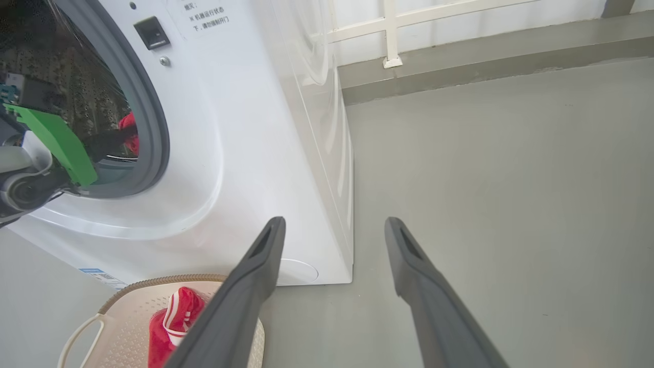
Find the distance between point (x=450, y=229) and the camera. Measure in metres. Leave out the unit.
0.49

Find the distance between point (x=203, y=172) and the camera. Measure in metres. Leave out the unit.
0.29

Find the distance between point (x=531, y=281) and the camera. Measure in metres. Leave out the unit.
0.39

